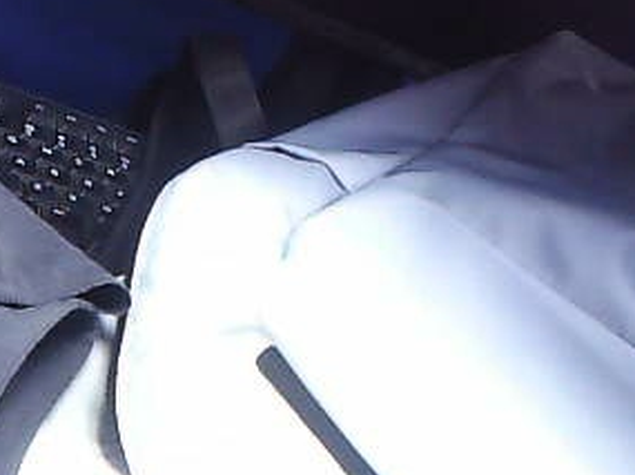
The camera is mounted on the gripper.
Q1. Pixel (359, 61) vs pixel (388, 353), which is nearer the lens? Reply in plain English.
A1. Of pixel (359, 61) and pixel (388, 353), nearest the camera position is pixel (388, 353).

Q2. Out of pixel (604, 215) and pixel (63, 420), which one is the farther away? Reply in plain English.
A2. Between pixel (63, 420) and pixel (604, 215), the one that lies farther from the camera is pixel (604, 215).

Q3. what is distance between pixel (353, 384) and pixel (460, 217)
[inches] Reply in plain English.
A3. As the crow flies, pixel (353, 384) to pixel (460, 217) is 5.6 inches.

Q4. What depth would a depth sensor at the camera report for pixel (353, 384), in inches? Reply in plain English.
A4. The z-distance from the camera to pixel (353, 384) is 12.8 inches.

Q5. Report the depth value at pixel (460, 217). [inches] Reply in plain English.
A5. The distance between the camera and pixel (460, 217) comes out to 17.6 inches.

